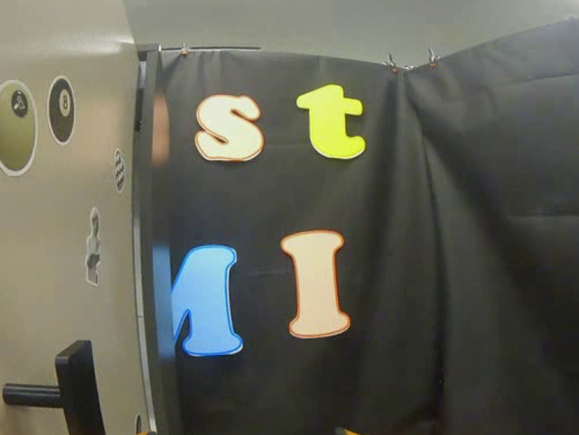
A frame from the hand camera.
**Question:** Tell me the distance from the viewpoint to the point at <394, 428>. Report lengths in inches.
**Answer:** ~34.1 inches

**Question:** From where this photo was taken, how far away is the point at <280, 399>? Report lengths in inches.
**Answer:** ~34.0 inches

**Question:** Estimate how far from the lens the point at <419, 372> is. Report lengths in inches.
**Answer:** ~34.3 inches

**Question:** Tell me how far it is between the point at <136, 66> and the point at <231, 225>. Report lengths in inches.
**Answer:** ~23.2 inches

